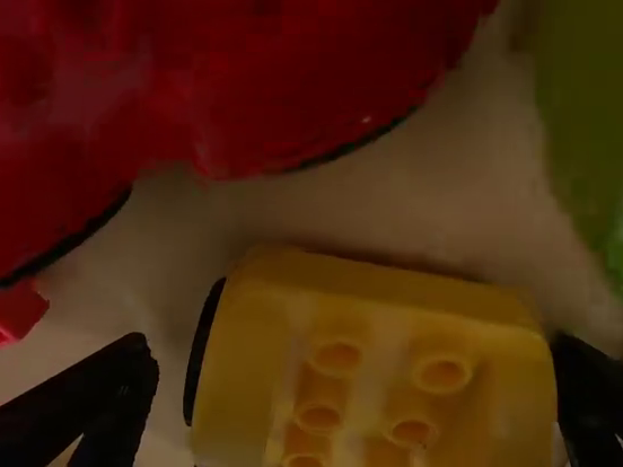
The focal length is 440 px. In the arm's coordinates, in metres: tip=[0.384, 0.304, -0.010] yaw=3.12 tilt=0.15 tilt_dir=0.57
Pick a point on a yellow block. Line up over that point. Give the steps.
Yellow block: pixel (376, 377)
Spot straight below the gripper: (348, 360)
Gap right in the image ≈ 0.007 m
Gap up in the image ≈ 0.017 m (as if seen from straight overhead; perspective puts the point's pixel below the landing spot)
Image right, in the arm's axes = (cos(yaw), sin(yaw)) = (cos(3.12), sin(3.12)) = (-1.000, 0.022)
Image up, in the arm's axes = (-sin(yaw), cos(yaw)) = (-0.022, -1.000)
Move = gap right × image right + gap up × image up = 0.007 × (-1.000, 0.022) + 0.017 × (-0.022, -1.000) = (-0.007, -0.017) m
New position = tip + move = (0.384, 0.304) + (-0.007, -0.017) = (0.377, 0.287) m
Distance to move = √((-0.007)² + (-0.017)²) = 0.018 m
Already lined up (within 0.02 m)? 0.018 < 0.02, so yes
